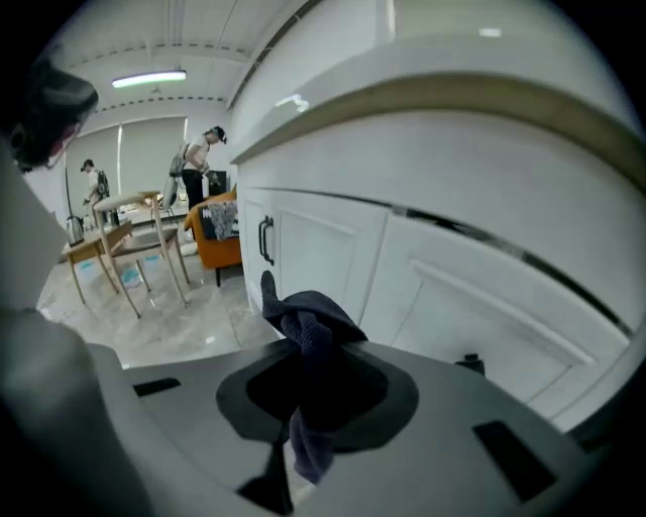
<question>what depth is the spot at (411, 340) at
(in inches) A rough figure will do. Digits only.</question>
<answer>6</answer>
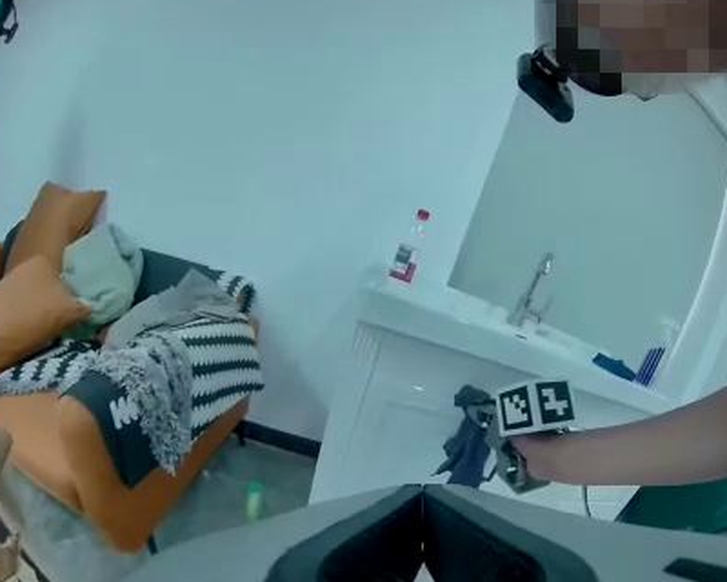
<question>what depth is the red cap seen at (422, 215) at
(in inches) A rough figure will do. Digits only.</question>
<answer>28</answer>
